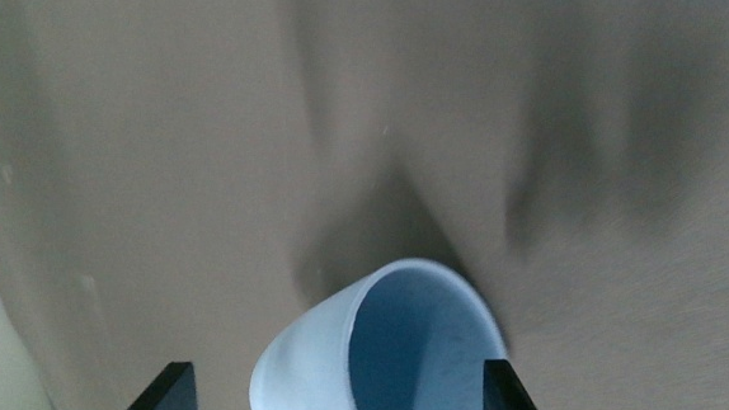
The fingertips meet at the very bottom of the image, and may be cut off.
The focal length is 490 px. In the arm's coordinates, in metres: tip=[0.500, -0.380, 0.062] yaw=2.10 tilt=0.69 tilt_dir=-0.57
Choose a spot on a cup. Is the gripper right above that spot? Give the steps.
Cup: pixel (330, 385)
Spot straight below the gripper: (341, 392)
Offset right in the image: about 0.004 m
Offset up in the image: about 0.013 m
Image right, in the arm's axes = (cos(yaw), sin(yaw)) = (cos(2.10), sin(2.10)) = (-0.505, 0.863)
Image up, in the arm's axes = (-sin(yaw), cos(yaw)) = (-0.863, -0.505)
Move = offset right * image right + offset up * image up = 0.004 * (-0.505, 0.863) + 0.013 * (-0.863, -0.505) = (-0.013, -0.003) m
Target = tip + move = (0.500, -0.380) + (-0.013, -0.003) = (0.487, -0.383) m
Length of the move = sqrt((-0.013)^2 + (-0.003)^2) = 0.013 m
Lined up (within 0.02 m)? 0.013 < 0.02, so yes
